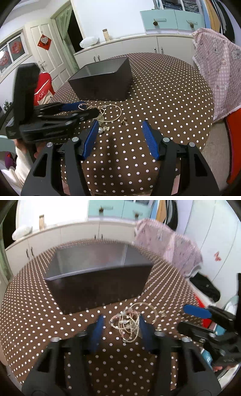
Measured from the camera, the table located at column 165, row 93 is 17.8 cm away.
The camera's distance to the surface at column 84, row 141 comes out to 7.4 cm.
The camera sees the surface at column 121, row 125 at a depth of 15.4 cm.
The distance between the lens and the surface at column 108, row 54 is 102.3 cm.
